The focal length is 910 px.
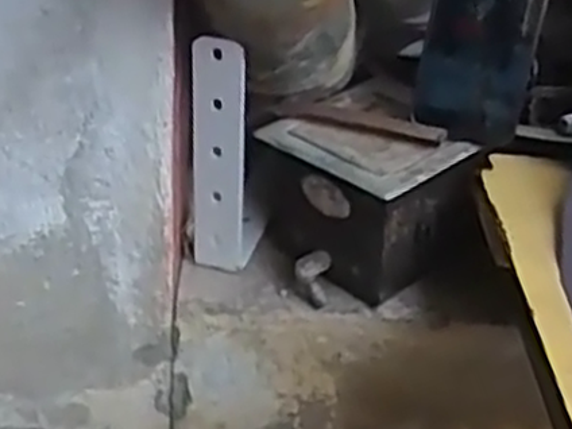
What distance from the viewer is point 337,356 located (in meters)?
0.727

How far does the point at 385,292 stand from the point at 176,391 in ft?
0.616

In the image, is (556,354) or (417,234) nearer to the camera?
(556,354)

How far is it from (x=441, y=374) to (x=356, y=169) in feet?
0.596

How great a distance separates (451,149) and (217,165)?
6.81 inches

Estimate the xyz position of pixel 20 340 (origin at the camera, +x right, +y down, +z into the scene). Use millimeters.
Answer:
(-208, 99, 716)

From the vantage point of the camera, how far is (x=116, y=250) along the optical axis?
0.673m

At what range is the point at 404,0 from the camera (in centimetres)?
72.4

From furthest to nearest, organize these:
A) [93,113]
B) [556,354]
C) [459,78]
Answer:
[459,78] > [93,113] > [556,354]

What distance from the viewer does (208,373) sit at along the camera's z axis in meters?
0.733

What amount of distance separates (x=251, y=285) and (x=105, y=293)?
114mm

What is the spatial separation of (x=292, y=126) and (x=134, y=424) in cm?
28.0

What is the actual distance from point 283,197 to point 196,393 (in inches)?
6.87

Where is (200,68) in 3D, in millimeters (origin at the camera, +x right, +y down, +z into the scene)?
(-60, -102, 632)

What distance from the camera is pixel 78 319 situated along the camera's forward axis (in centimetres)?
70.5

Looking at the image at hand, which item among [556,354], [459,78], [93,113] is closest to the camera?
[556,354]

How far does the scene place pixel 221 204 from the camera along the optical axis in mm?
700

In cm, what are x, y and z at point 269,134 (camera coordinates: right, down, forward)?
(-1.3, -6.2, 70.2)

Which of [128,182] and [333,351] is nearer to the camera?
[128,182]

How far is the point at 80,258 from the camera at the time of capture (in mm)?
676

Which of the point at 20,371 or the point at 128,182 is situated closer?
the point at 128,182

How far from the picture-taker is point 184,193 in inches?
27.52

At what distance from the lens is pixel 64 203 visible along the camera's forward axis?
650 mm
